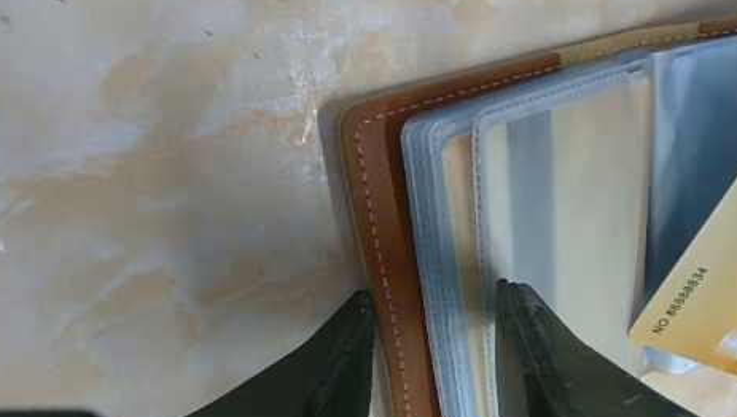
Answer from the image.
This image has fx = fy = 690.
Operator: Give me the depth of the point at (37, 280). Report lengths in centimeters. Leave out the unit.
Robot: 12.3
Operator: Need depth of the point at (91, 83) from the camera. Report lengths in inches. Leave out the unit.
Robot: 4.7
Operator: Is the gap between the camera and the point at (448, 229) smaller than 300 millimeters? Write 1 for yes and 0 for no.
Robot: 1
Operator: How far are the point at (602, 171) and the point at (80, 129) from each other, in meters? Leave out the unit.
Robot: 0.113
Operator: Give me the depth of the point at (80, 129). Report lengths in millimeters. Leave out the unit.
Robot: 120
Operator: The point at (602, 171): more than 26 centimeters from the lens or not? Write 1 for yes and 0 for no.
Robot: 0
